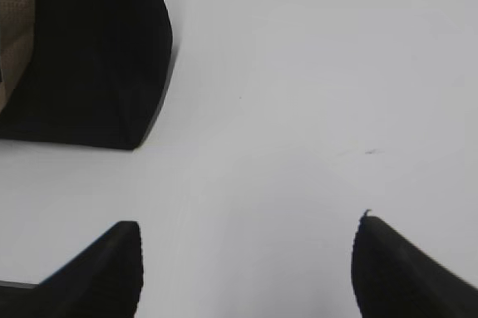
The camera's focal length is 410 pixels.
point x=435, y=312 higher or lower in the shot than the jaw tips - lower
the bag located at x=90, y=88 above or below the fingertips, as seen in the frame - above
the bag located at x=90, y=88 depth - 35 centimeters
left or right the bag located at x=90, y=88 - left
